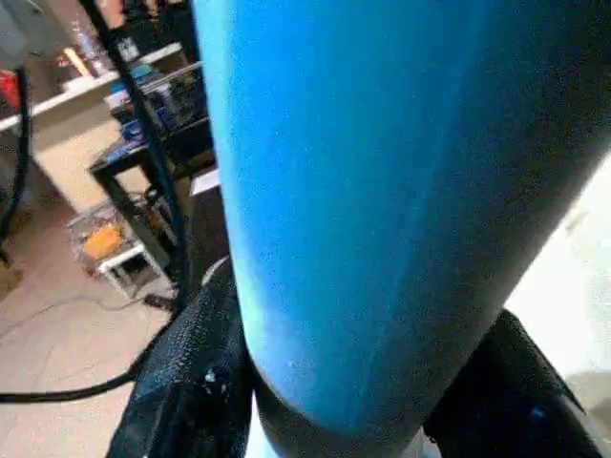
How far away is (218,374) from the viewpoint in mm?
62

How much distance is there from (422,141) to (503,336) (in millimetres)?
54

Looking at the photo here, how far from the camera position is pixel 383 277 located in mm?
44

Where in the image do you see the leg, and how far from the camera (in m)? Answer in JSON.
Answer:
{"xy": [383, 191], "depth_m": 0.038}

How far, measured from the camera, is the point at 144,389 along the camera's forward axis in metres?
0.060

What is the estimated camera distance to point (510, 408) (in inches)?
2.47

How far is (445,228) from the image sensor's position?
1.59 inches

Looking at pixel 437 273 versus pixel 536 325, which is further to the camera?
pixel 536 325

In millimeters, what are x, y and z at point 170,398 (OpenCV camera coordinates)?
(-20, 26, 57)

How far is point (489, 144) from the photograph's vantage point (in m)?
0.035

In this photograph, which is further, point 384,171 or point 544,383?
point 544,383

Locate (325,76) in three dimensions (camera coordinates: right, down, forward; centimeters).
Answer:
(0.2, -1.3, 3.3)

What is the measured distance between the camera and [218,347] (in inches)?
2.59

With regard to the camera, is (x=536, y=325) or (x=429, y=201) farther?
(x=536, y=325)

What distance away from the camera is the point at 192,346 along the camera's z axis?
0.065 meters
